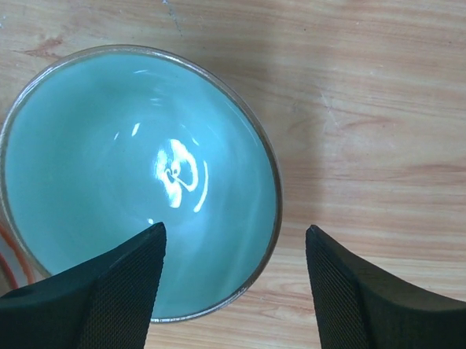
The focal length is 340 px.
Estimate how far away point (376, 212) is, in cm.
20.0
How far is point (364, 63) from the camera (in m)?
0.176
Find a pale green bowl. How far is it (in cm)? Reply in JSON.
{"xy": [134, 148], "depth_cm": 16.2}
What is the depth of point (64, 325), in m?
0.069
